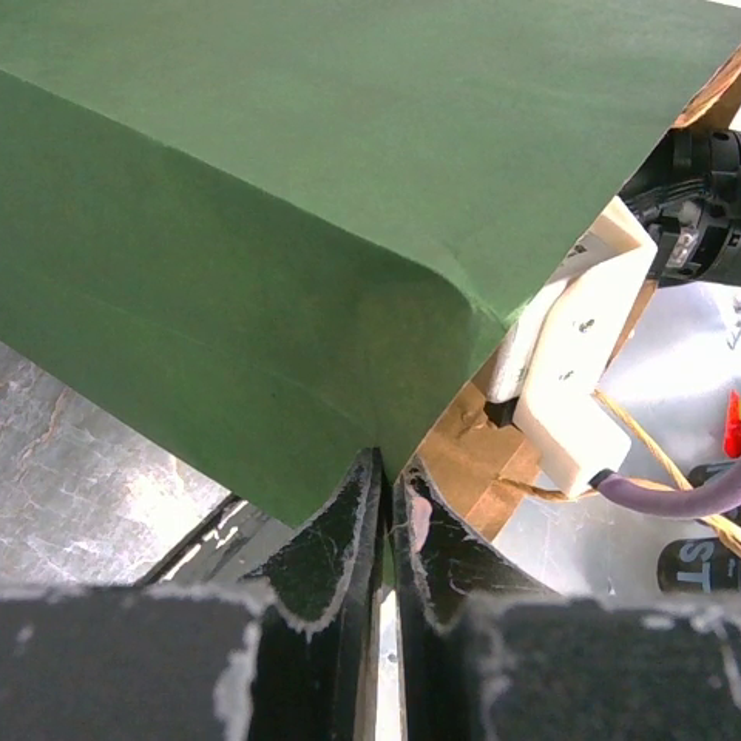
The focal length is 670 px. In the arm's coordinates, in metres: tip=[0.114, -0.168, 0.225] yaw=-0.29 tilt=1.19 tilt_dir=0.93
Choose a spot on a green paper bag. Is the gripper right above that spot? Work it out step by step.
Green paper bag: pixel (246, 201)
Going straight down, the gripper lands at: (292, 462)
Gap right in the image ≈ -0.041 m
Gap up in the image ≈ 0.045 m
Image right, in the arm's axes = (cos(yaw), sin(yaw)) = (cos(-0.29), sin(-0.29)) = (0.958, -0.286)
Image up, in the arm's axes = (-sin(yaw), cos(yaw)) = (0.286, 0.958)
Move = gap right · image right + gap up · image up = -0.041 · (0.958, -0.286) + 0.045 · (0.286, 0.958) = (-0.026, 0.055) m
Goal = tip + move = (0.114, -0.168) + (-0.026, 0.055) = (0.088, -0.113) m
Length of the move = √((-0.026)² + 0.055²) = 0.061 m
Lined up (within 0.02 m)? 0.061 ≥ 0.02, so no
